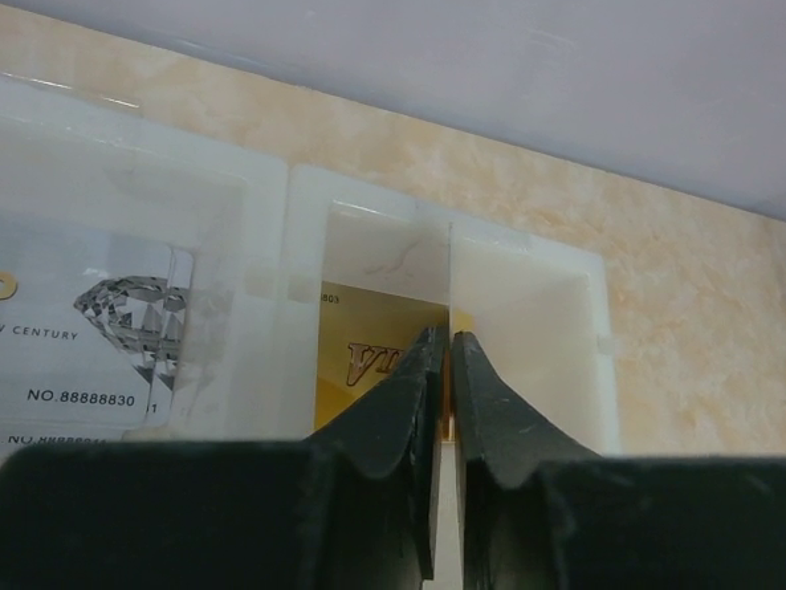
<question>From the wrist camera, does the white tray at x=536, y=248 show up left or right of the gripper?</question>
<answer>right</answer>
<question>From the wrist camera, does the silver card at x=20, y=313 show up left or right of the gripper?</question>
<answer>left</answer>
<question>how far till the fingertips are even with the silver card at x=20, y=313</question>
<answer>approximately 0.6 cm</answer>
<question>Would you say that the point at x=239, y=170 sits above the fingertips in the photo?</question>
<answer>yes</answer>
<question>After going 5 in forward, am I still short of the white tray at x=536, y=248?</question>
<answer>no</answer>
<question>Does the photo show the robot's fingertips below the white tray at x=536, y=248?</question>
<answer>yes</answer>
